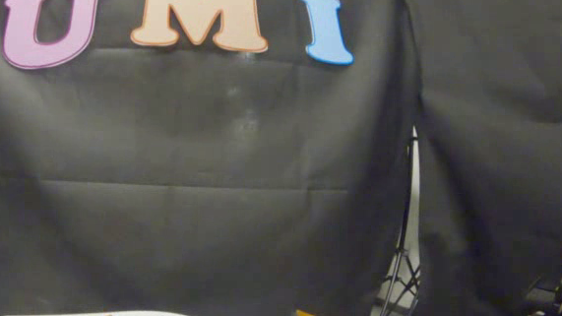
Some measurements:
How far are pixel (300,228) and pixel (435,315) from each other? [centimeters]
65.8 centimeters

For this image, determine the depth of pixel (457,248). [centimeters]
92.5 centimeters

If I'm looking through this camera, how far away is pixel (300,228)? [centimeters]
77.2 centimeters

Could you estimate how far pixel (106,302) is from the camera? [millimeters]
605 millimeters

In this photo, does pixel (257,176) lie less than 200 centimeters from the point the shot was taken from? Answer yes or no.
yes

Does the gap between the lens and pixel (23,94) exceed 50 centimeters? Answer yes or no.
yes

